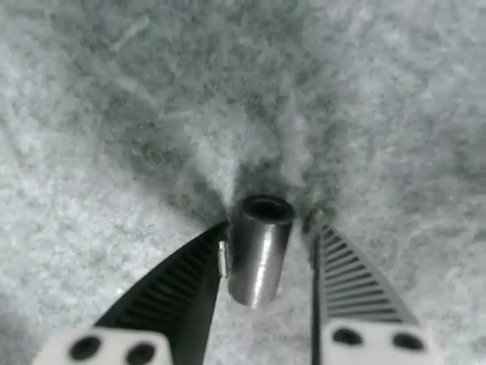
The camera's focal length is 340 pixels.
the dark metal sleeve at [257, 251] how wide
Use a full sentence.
The breadth of the dark metal sleeve at [257, 251] is about 2.0 centimetres.
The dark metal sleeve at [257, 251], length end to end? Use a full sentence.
The object referred to as the dark metal sleeve at [257, 251] is roughly 3.9 centimetres long.
